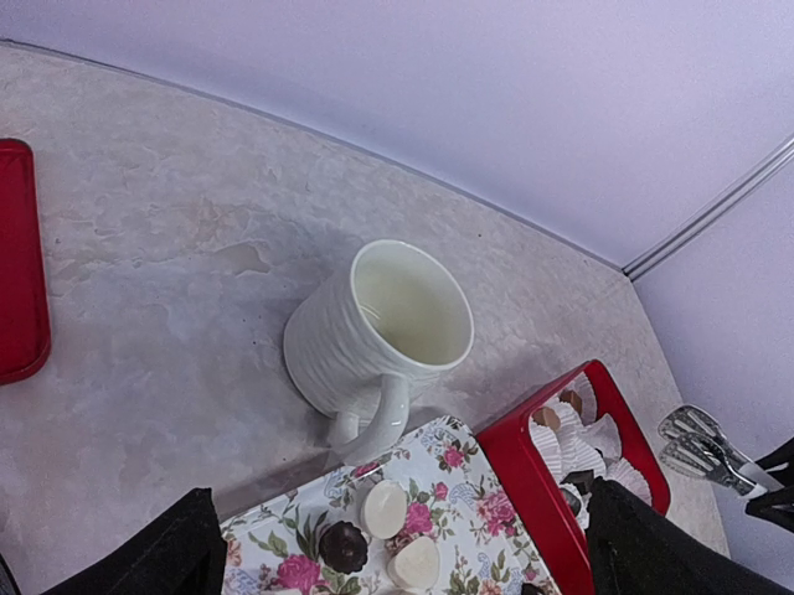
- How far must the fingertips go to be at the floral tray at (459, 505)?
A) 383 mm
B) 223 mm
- B
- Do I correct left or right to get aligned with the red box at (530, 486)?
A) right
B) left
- A
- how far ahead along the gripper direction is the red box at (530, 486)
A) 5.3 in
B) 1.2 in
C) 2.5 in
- A
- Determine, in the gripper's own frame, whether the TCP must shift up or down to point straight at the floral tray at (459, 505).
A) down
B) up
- A
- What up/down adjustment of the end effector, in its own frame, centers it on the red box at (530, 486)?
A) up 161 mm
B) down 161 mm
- B
